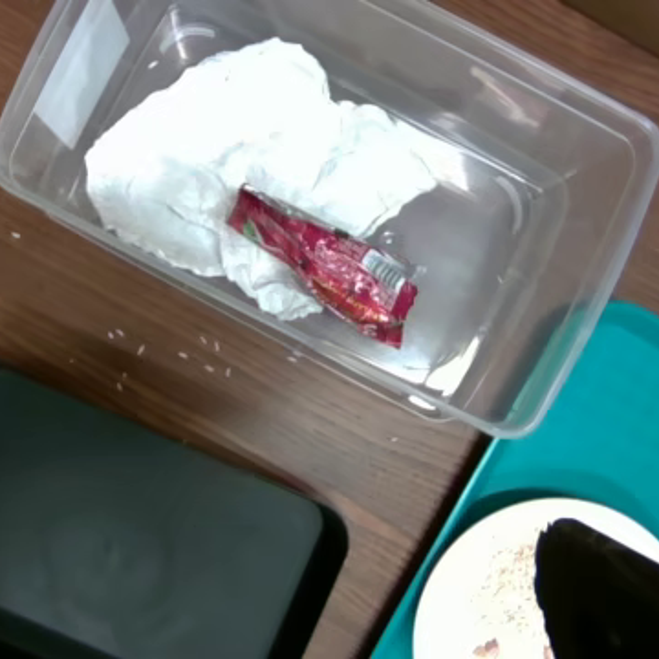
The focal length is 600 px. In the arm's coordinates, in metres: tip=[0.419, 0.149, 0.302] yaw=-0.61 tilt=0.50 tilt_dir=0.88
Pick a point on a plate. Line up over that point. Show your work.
Plate: at (451, 625)
Where the gripper would land: (235, 401)
Gap right in the image: about 0.145 m
Gap up in the image: about -0.146 m
Image right, in the arm's axes = (cos(yaw), sin(yaw)) = (cos(-0.61), sin(-0.61)) = (0.820, -0.573)
Image up, in the arm's axes = (-sin(yaw), cos(yaw)) = (0.573, 0.820)
Move = gap right * image right + gap up * image up = 0.145 * (0.820, -0.573) + (-0.146) * (0.573, 0.820) = (0.035, -0.203) m
New position = tip + move = (0.419, 0.149) + (0.035, -0.203) = (0.454, -0.054) m
Distance to move = sqrt(0.035^2 + (-0.203)^2) = 0.206 m
Lined up before the move (within 0.02 m)? 0.206 >= 0.02, so no
